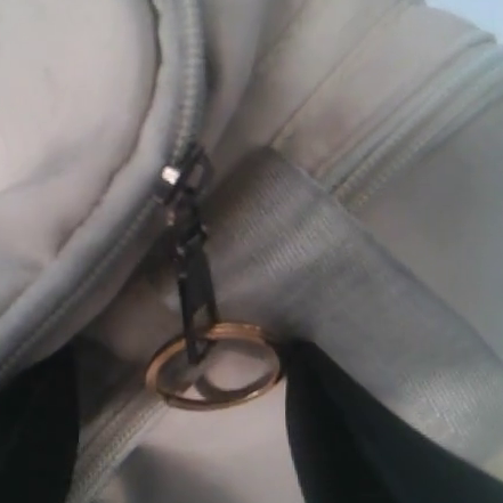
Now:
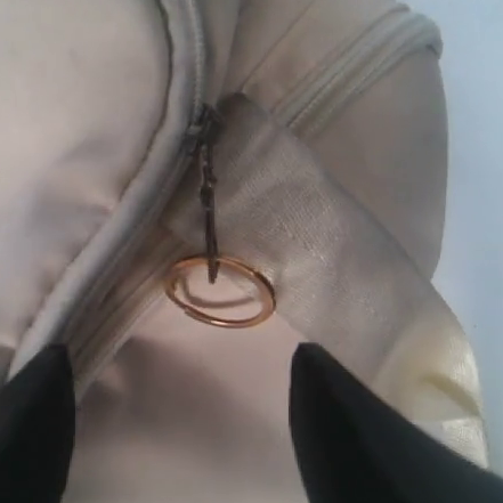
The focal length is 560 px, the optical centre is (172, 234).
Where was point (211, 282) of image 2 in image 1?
moved
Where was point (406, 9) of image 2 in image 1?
[491, 41]
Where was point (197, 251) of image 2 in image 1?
moved
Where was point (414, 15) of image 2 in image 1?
[502, 48]
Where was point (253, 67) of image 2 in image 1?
[292, 116]
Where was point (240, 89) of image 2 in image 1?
[270, 143]
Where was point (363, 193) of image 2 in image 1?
[434, 277]
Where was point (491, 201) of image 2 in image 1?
out of view
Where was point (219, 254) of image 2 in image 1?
moved
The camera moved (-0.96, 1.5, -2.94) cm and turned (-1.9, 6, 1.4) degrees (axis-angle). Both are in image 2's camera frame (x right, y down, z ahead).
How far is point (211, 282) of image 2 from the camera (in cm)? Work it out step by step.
In image 1: it moved, so can't triangulate
Depth ≈ 15.0 cm
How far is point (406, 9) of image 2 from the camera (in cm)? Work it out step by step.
In image 1: (491, 41)
Lens distortion: small
With the camera's turn undone = (491, 41) rotated by (1.9, -6, -1.4) degrees = (416, 24)
Parallax in y = 24 - 9 = 15 px
Pixels from centre = 24 - 234 = -210 px
Depth = (focal length × move down - pixels from centre × move ahead) / parallax = (560 × 1.5 - (-210) × (-2.94)) / 15 = (840 - 617.4) / 15 = 222.6 / 15 = 14.8 cm
